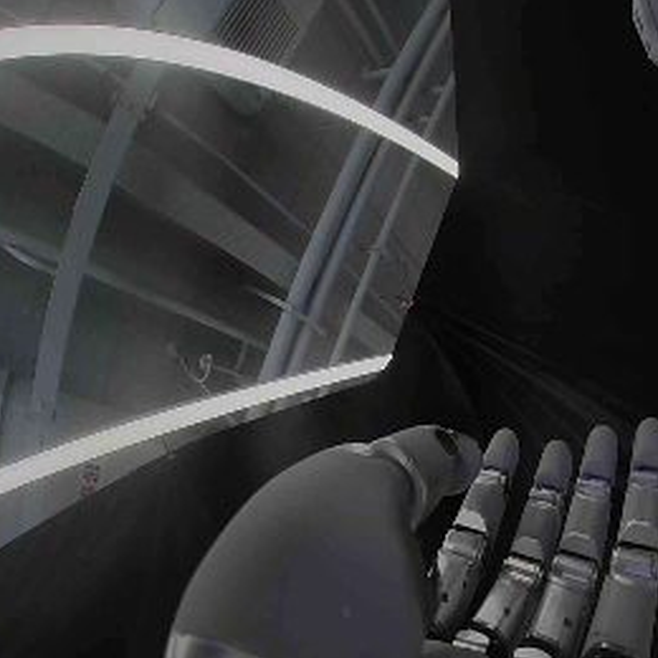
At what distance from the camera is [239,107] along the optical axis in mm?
2184

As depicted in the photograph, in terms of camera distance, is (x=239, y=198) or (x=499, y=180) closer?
(x=499, y=180)

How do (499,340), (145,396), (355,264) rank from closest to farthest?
(499,340) → (145,396) → (355,264)

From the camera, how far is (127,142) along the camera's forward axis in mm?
1561

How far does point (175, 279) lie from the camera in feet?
7.258

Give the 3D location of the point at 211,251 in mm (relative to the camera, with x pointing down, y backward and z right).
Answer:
(-436, -2335, -793)

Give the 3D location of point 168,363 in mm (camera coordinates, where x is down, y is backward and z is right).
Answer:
(149, -2377, -1145)

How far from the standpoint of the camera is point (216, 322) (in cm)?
247.3

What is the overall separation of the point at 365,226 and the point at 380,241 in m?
0.165

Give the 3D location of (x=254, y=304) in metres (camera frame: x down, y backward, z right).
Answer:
(-0.157, -2.682, -0.568)

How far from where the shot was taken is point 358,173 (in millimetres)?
2785

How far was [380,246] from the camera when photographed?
299.4 cm

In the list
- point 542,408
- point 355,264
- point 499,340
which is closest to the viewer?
point 542,408

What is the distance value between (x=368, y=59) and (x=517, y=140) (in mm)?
1888

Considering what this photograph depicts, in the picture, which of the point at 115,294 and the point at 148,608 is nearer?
the point at 148,608

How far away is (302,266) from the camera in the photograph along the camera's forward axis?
107.47 inches

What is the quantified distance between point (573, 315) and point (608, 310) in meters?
0.128

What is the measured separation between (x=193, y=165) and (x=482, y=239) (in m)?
1.710

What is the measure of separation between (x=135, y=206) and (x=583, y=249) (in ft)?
7.251

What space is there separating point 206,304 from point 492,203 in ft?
6.149

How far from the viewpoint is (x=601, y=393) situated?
87.8cm

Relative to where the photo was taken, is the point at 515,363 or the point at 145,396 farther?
the point at 145,396

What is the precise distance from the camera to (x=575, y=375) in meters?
0.962
